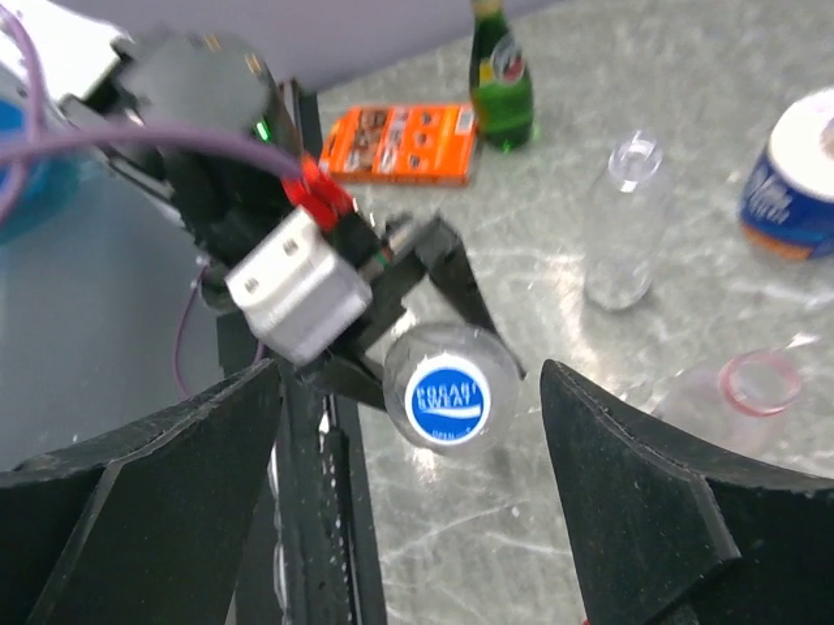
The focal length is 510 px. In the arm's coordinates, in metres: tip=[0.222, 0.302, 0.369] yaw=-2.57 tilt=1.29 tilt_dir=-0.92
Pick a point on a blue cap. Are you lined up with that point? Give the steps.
Blue cap: at (447, 397)
Going straight down, the gripper lands at: (430, 394)
Offset right in the image: about 0.005 m
Offset up in the image: about -0.001 m
Image right, in the arm's axes = (cos(yaw), sin(yaw)) = (cos(-2.57), sin(-2.57)) = (-0.841, -0.541)
Image up, in the arm's axes = (-sin(yaw), cos(yaw)) = (0.541, -0.841)
Move = offset right * image right + offset up * image up = 0.005 * (-0.841, -0.541) + (-0.001) * (0.541, -0.841) = (-0.005, -0.002) m
Goal = tip + move = (0.222, 0.302) + (-0.005, -0.002) = (0.217, 0.300) m
Distance to move = sqrt((-0.005)^2 + (-0.002)^2) = 0.005 m
Lined up (within 0.02 m)? 0.005 < 0.02, so yes
